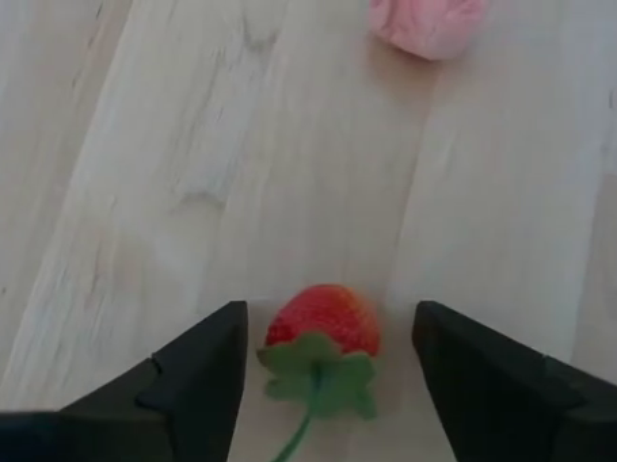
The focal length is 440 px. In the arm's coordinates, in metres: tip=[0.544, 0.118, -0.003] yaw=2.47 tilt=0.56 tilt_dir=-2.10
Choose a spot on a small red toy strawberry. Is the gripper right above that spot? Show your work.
Small red toy strawberry: at (323, 323)
Where the gripper would land: (336, 324)
Offset right in the image ≈ -0.003 m
Offset up in the image ≈ 0.000 m
Image right, in the arm's axes = (cos(yaw), sin(yaw)) = (cos(2.47), sin(2.47)) = (-0.783, 0.622)
Image up, in the arm's axes = (-sin(yaw), cos(yaw)) = (-0.622, -0.783)
Move = offset right * image right + offset up * image up = -0.003 * (-0.783, 0.622) + 0.000 * (-0.622, -0.783) = (0.002, -0.002) m
Target = tip + move = (0.544, 0.118) + (0.002, -0.002) = (0.546, 0.116) m
Distance to move = sqrt(0.002^2 + (-0.002)^2) = 0.003 m
Lined up (within 0.02 m)? 0.003 < 0.02, so yes
